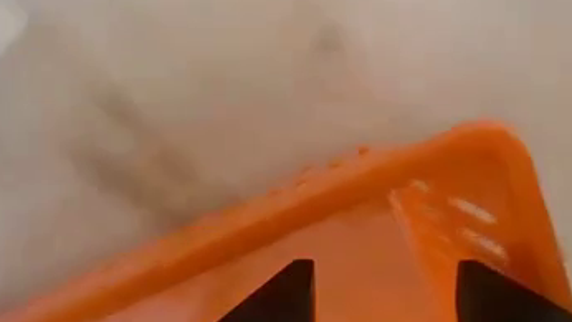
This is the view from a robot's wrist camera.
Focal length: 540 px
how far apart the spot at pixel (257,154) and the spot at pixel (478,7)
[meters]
About 0.065m.
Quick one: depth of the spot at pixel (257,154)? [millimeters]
About 135mm.
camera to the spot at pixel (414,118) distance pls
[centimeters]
About 13.3cm.
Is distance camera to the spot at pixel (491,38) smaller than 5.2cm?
No.
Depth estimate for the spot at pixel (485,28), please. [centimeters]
About 12.8cm.
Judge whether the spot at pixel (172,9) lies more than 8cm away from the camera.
Yes.
